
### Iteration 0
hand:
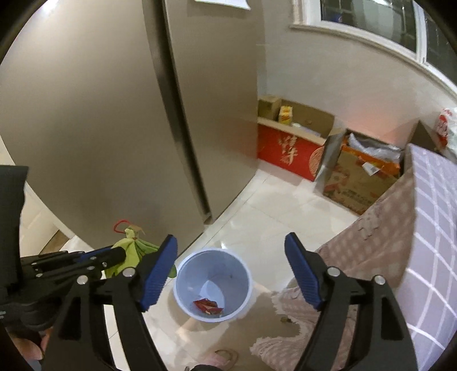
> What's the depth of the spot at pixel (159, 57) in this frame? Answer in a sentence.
Along the camera's viewing axis, the spot at pixel (159, 57) is 322 millimeters out.

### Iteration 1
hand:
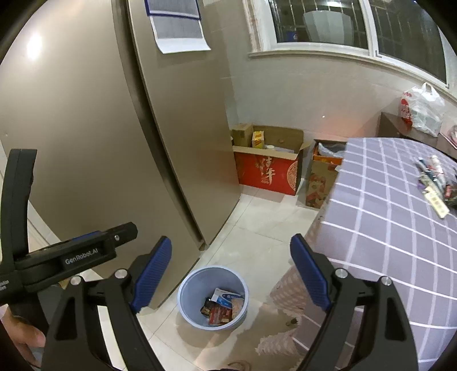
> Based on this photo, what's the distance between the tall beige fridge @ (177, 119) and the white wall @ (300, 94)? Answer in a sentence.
The tall beige fridge @ (177, 119) and the white wall @ (300, 94) are 767 millimeters apart.
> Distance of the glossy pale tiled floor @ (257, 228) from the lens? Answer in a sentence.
The range from the camera to the glossy pale tiled floor @ (257, 228) is 993 millimeters.
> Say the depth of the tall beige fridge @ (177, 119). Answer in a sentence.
The z-distance from the camera to the tall beige fridge @ (177, 119) is 564 millimeters.

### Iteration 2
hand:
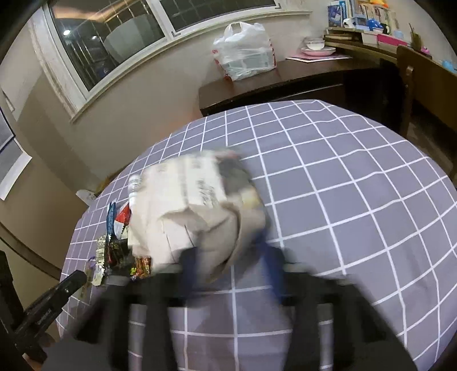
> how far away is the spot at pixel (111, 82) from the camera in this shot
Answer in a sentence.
In this image, the depth of the spot at pixel (111, 82) is roughly 651 millimeters.
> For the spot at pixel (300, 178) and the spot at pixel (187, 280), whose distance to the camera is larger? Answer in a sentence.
Comparing the spot at pixel (187, 280) and the spot at pixel (300, 178), the more distant object is the spot at pixel (300, 178).
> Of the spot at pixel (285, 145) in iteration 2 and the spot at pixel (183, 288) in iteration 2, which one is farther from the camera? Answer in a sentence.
As for the spot at pixel (183, 288) in iteration 2 and the spot at pixel (285, 145) in iteration 2, the farther away is the spot at pixel (285, 145) in iteration 2.
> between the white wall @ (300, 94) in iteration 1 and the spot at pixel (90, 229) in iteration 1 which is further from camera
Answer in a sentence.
Ranking the white wall @ (300, 94) in iteration 1 and the spot at pixel (90, 229) in iteration 1 by depth, the farther comes out as the white wall @ (300, 94) in iteration 1.
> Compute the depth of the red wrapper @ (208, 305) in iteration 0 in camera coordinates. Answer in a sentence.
The z-distance from the camera to the red wrapper @ (208, 305) in iteration 0 is 567 millimeters.
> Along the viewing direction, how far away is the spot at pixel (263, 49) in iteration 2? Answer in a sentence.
The spot at pixel (263, 49) in iteration 2 appears at a camera distance of 541 millimeters.
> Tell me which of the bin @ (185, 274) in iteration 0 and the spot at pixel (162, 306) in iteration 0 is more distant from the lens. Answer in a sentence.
Ranking the bin @ (185, 274) in iteration 0 and the spot at pixel (162, 306) in iteration 0 by depth, the farther comes out as the spot at pixel (162, 306) in iteration 0.
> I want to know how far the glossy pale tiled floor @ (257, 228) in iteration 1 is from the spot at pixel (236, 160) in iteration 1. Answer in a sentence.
The straight-line distance between the glossy pale tiled floor @ (257, 228) in iteration 1 and the spot at pixel (236, 160) in iteration 1 is 467 millimeters.
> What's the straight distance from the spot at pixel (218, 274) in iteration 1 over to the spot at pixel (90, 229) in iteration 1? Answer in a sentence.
The spot at pixel (218, 274) in iteration 1 and the spot at pixel (90, 229) in iteration 1 are 471 millimeters apart.
